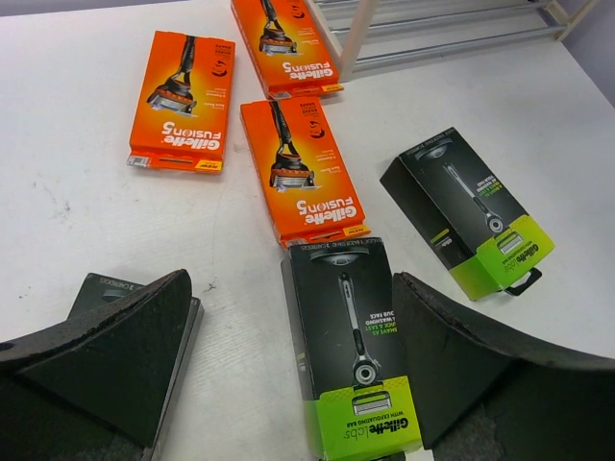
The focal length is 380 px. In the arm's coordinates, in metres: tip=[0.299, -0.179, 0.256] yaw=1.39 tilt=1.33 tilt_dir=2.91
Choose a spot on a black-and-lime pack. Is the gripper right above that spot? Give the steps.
Black-and-lime pack: pixel (490, 244)
Going straight down, the gripper lands at: (253, 357)
Error right in the image ~ 0.239 m
Error up in the image ~ 0.115 m
Image right, in the arm's axes = (cos(yaw), sin(yaw)) = (cos(1.39), sin(1.39)) = (0.180, 0.984)
Image up, in the arm's axes = (-sin(yaw), cos(yaw)) = (-0.984, 0.180)
Move = error right * image right + error up * image up = 0.239 * (0.180, 0.984) + 0.115 * (-0.984, 0.180) = (-0.070, 0.256) m
Target = tip + move = (0.299, -0.179) + (-0.070, 0.256) = (0.229, 0.077) m
Distance to move = sqrt((-0.070)**2 + 0.256**2) = 0.265 m
Lined up (within 0.02 m)? 0.265 >= 0.02, so no
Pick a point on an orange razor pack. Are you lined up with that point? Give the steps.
Orange razor pack: pixel (291, 58)
Going straight down, the gripper lands at: (253, 357)
Error right in the image ~ 0.021 m
Error up in the image ~ 0.369 m
Image right, in the arm's axes = (cos(yaw), sin(yaw)) = (cos(1.39), sin(1.39)) = (0.180, 0.984)
Image up, in the arm's axes = (-sin(yaw), cos(yaw)) = (-0.984, 0.180)
Move = error right * image right + error up * image up = 0.021 * (0.180, 0.984) + 0.369 * (-0.984, 0.180) = (-0.359, 0.087) m
Target = tip + move = (0.299, -0.179) + (-0.359, 0.087) = (-0.060, -0.092) m
Distance to move = sqrt((-0.359)**2 + 0.087**2) = 0.369 m
Lined up (within 0.02 m)? 0.369 >= 0.02, so no
